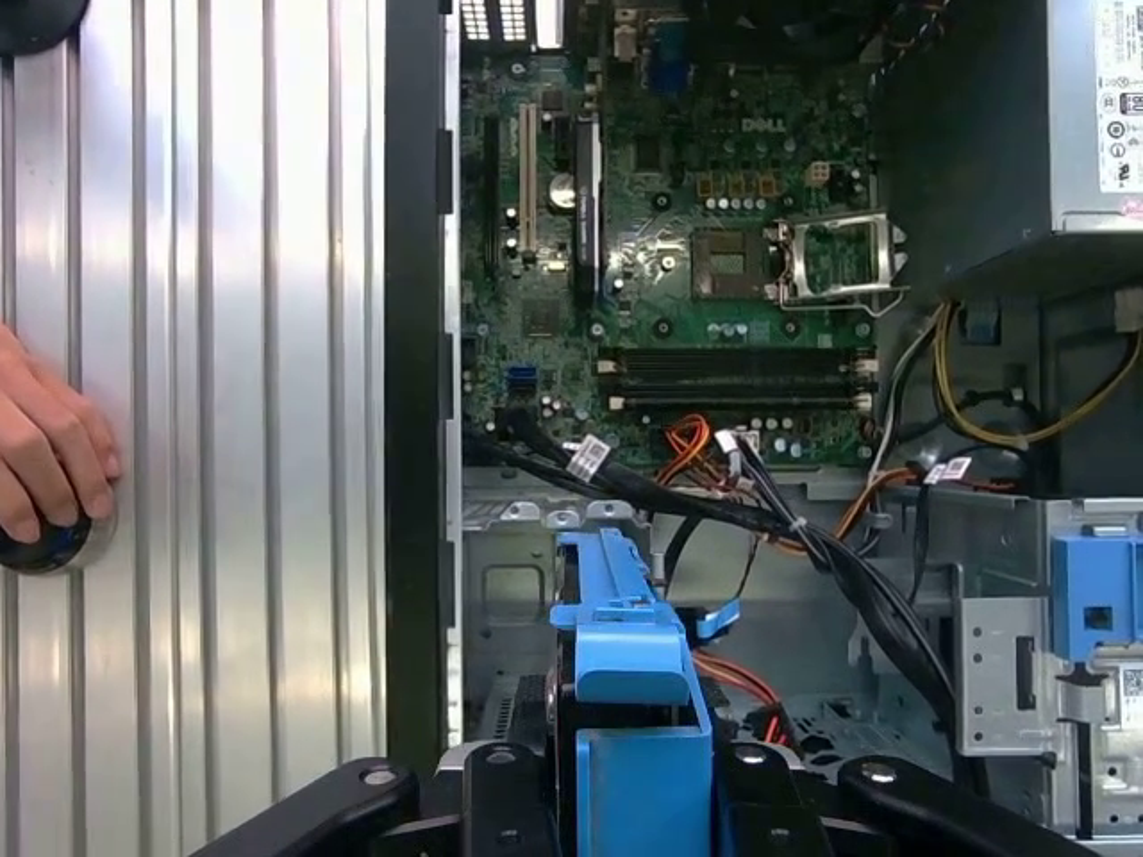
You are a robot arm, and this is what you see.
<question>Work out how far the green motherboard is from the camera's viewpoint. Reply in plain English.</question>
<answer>0.416 metres, roughly.</answer>
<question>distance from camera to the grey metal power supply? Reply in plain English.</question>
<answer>It's about 0.302 metres away.</answer>
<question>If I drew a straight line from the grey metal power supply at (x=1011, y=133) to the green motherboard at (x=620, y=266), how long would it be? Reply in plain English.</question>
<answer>0.199 metres or so.</answer>
